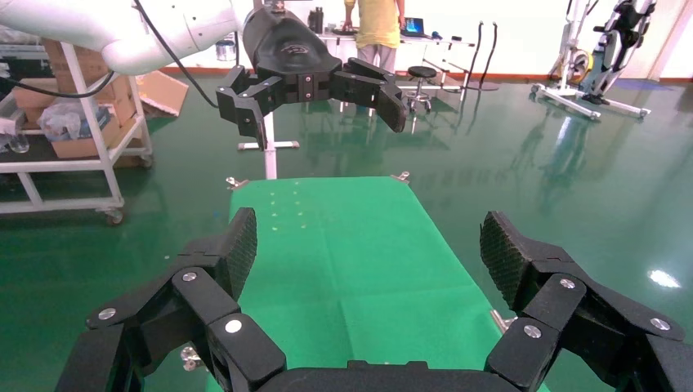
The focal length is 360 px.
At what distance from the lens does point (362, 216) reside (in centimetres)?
101.9

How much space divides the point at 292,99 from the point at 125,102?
1998 mm

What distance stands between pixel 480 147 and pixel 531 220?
40.21 inches

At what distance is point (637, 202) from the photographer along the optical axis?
2363mm

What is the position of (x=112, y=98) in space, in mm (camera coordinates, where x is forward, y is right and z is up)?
(1815, -1215, 523)

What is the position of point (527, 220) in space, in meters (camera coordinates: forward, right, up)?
(2.184, 1.099, -0.129)

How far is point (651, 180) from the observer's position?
2.607 m

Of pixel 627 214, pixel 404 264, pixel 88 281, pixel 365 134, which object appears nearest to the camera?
pixel 404 264

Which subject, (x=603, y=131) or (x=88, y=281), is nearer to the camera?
(x=88, y=281)

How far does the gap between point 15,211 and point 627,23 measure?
5.016 meters

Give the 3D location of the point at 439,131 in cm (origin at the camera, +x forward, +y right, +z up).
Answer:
(330.6, 83.9, 64.1)

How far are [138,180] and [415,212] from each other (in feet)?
6.264

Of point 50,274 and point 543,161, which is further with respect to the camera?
point 543,161

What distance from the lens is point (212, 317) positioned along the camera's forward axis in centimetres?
8.6

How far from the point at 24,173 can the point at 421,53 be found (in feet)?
12.740

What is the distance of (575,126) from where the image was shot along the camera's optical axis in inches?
134.67

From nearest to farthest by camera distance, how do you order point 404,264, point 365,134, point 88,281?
point 404,264
point 88,281
point 365,134

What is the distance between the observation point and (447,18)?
14.213 ft

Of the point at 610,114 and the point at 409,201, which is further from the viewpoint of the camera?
the point at 610,114

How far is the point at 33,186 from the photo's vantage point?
1714 millimetres

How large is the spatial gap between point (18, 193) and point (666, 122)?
17.444ft

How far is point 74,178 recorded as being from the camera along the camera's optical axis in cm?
205.8

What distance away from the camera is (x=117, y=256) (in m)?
1.653
